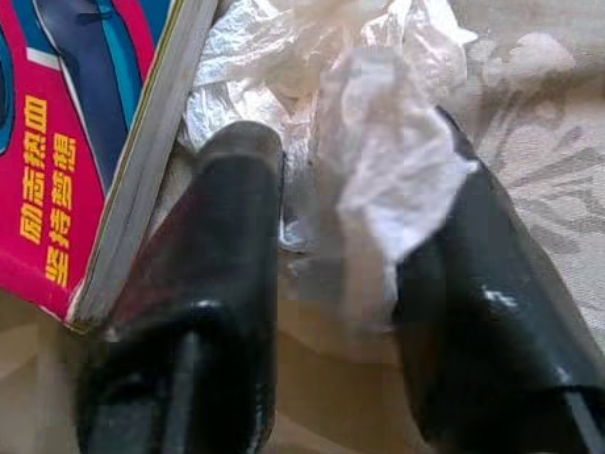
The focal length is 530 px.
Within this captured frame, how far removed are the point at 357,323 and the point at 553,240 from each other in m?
0.04

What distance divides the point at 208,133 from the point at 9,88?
43 millimetres

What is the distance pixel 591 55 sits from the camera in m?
0.09

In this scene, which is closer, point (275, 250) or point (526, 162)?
point (275, 250)

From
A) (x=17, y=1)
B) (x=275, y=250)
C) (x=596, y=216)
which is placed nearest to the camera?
(x=275, y=250)

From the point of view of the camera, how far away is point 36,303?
0.346ft

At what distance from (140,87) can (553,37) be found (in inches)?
3.04

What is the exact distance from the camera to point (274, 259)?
6.8 centimetres

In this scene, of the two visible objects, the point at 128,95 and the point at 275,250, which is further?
the point at 128,95

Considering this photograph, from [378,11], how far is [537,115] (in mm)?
38

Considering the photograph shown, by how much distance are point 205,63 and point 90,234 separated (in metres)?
0.04

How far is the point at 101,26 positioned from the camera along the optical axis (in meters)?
0.11

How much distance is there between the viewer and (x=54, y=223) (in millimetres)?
105

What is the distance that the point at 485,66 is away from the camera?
0.10 meters

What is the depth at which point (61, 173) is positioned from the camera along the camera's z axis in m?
0.11

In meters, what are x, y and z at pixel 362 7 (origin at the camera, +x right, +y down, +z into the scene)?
(0.012, -0.045, 0.107)

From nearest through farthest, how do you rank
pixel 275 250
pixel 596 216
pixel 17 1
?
1. pixel 275 250
2. pixel 596 216
3. pixel 17 1

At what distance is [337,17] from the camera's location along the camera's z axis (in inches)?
4.23

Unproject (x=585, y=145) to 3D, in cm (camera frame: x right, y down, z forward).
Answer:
(5.0, -1.4, 9.2)

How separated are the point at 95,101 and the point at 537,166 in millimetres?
85

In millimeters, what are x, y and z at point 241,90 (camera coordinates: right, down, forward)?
(-13, -29, 111)

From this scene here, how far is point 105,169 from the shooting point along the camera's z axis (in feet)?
0.34

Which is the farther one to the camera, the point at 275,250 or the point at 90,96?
the point at 90,96
